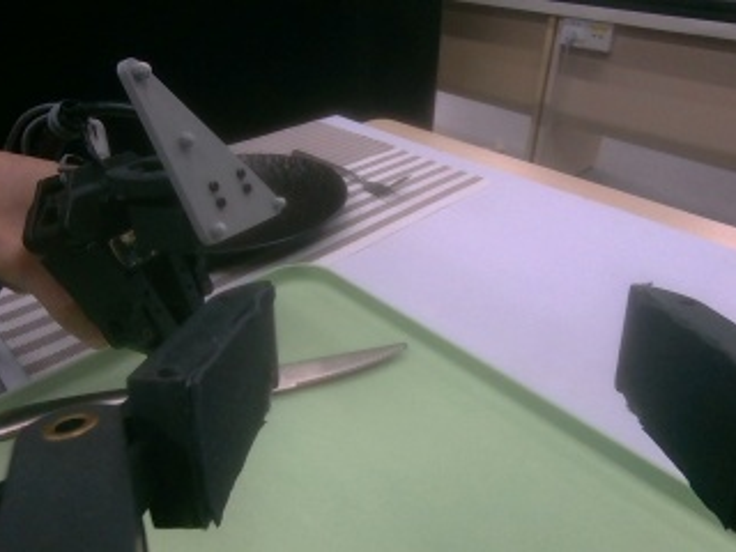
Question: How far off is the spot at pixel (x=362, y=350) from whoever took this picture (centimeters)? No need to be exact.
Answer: 32 cm or so.

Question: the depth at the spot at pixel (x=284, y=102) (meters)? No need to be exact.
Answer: 0.91 m from the camera.

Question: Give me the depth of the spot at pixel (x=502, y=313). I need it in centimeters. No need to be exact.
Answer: I'd say 37 cm.

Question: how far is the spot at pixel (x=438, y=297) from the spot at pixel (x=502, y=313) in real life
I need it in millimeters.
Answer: roughly 51 mm

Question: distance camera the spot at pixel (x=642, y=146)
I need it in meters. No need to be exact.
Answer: Depth: 1.08 m.

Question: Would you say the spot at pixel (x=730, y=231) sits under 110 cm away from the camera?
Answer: yes

